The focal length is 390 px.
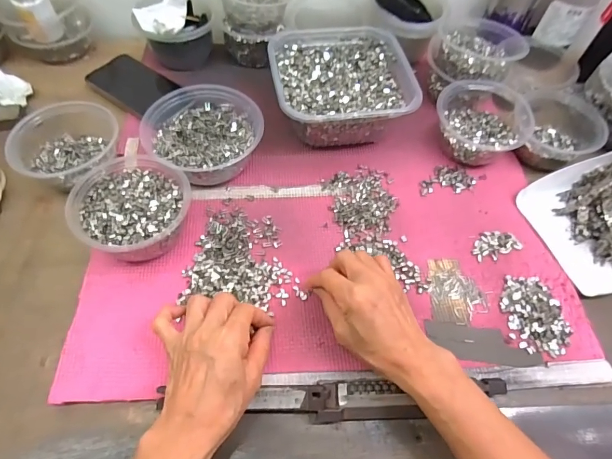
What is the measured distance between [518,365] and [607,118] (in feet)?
1.191

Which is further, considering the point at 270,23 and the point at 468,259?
the point at 270,23

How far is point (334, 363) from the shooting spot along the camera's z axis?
37.6cm

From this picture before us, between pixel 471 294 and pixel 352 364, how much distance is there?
152 mm

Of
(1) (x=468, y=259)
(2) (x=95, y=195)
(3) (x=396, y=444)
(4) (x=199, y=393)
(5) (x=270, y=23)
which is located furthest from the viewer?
(5) (x=270, y=23)

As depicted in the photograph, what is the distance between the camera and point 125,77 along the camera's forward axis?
669 millimetres

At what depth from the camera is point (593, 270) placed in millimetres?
446

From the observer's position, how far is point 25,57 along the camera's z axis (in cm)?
59.7

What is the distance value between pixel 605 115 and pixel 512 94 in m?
0.128

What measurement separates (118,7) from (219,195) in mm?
368

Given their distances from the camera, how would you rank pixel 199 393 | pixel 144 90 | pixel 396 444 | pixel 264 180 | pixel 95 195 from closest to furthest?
pixel 199 393 → pixel 396 444 → pixel 95 195 → pixel 264 180 → pixel 144 90

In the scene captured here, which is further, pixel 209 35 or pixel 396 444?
pixel 209 35

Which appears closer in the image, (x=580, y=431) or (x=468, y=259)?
(x=580, y=431)

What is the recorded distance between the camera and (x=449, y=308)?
412mm

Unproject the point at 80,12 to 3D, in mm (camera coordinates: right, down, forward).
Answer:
(-334, -322, 582)

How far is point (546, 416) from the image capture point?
364mm

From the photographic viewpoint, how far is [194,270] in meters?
0.416

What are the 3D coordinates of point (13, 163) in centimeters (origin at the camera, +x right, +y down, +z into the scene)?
(-32.3, -7.3, 43.3)

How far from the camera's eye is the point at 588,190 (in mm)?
484

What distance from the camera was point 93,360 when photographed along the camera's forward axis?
14.30 inches

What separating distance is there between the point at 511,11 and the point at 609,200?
322mm

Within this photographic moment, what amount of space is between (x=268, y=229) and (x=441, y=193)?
219 mm

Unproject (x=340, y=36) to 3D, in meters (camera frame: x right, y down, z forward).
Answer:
(0.048, -0.269, 0.547)
